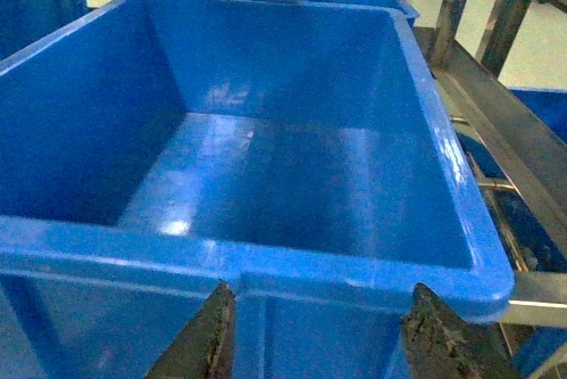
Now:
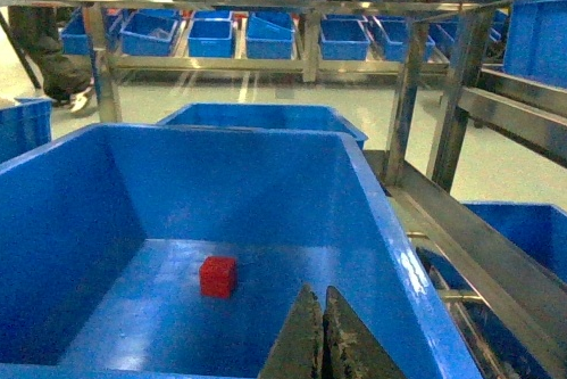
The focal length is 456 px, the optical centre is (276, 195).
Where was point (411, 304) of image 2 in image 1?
[450, 193]
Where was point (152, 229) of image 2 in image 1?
[193, 103]
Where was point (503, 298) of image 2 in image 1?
[536, 189]
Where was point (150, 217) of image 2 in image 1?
[191, 92]
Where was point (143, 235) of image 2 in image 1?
[184, 108]
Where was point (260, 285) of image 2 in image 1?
[298, 163]
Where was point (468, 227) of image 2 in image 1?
[512, 114]
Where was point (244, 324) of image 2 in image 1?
[282, 199]
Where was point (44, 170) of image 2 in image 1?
[90, 41]
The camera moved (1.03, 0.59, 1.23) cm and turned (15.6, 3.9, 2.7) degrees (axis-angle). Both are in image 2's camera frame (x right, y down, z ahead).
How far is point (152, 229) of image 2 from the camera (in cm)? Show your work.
Match in image 1: (193, 103)
Lens distortion: small
With the camera's turn undone = (193, 103) rotated by (-15.6, -3.9, -2.7) degrees = (161, 233)
Shift in x = 161 - 152 = 9 px, too small to triangulate
Estimated depth ~ 66.2 cm
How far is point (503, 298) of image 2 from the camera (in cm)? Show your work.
Match in image 1: (536, 189)
Lens distortion: small
With the camera's turn undone = (536, 189) rotated by (-15.6, -3.9, -2.7) degrees = (506, 302)
Shift in y = 302 - 298 = 4 px, too small to triangulate
Estimated depth ~ 59.0 cm
